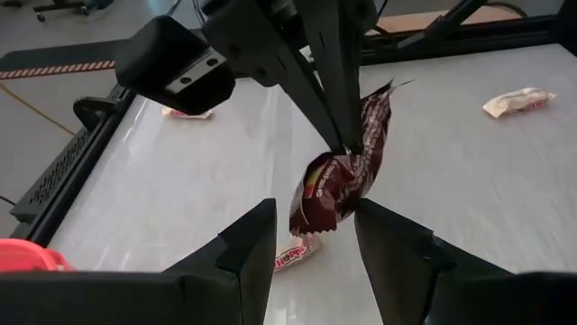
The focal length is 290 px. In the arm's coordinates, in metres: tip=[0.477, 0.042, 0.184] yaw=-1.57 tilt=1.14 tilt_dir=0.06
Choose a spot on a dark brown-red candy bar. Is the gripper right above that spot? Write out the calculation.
Dark brown-red candy bar: pixel (341, 171)
Where the gripper would land: below the picture
Offset right in the picture ≈ 0.012 m
Offset up in the picture ≈ 0.029 m
Picture right, in the arm's axes = (cos(yaw), sin(yaw)) = (cos(-1.57), sin(-1.57)) = (0.001, -1.000)
Picture up, in the arm's axes = (-sin(yaw), cos(yaw)) = (1.000, 0.001)
Move = offset right × picture right + offset up × picture up = 0.012 × (0.001, -1.000) + 0.029 × (1.000, 0.001) = (0.029, -0.012) m
Goal = tip + move = (0.477, 0.042) + (0.029, -0.012) = (0.506, 0.030) m
Distance to move = √(0.029² + (-0.012)²) = 0.031 m
Lined up (within 0.02 m)? 0.031 ≥ 0.02, so no
